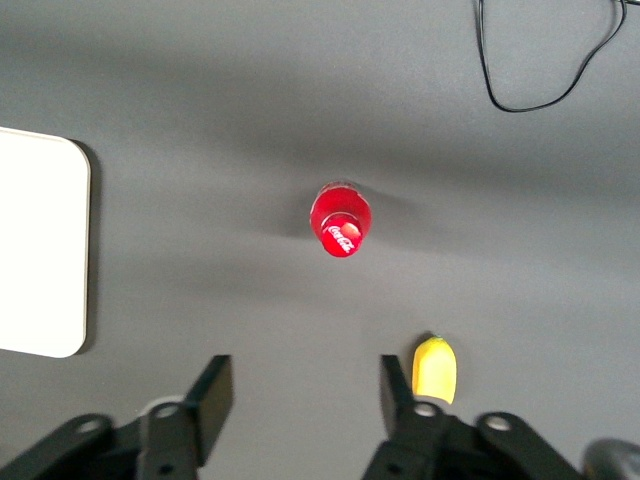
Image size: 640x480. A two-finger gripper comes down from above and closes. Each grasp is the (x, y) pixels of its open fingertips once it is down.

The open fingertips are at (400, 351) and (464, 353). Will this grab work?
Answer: Yes

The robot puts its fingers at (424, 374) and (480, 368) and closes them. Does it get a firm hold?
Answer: No

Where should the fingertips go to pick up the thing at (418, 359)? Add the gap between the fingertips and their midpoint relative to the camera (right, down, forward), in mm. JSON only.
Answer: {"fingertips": [[404, 362], [458, 365]], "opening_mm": 63, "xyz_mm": [123, 142, 441]}

